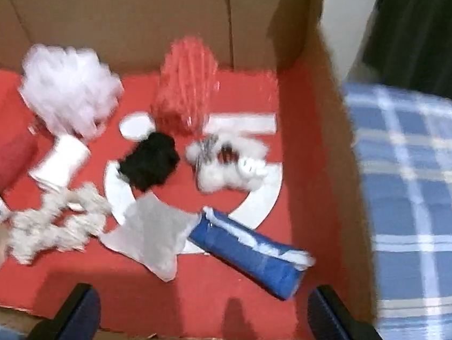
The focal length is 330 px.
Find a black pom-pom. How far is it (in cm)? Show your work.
Pixel: (152, 160)
Endpoints: (130, 184), (173, 140)
Apparent size = sqrt((173 - 130)^2 + (184 - 140)^2) = 62 px
Physical size ≈ 4.5 cm
Distance = focal length * physical size / apparent size = 330 * 4.5 / 62 = 24.0 cm
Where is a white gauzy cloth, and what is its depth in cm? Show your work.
Pixel: (155, 231)
Endpoints: (135, 260), (163, 203)
Apparent size = sqrt((163 - 135)^2 + (260 - 203)^2) = 64 px
Physical size ≈ 4.4 cm
Distance = focal length * physical size / apparent size = 330 * 4.4 / 64 = 22.7 cm
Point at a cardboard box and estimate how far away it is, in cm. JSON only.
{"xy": [250, 0], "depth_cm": 24.8}
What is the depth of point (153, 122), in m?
0.29
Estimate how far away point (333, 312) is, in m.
0.09
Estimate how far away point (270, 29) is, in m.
0.27
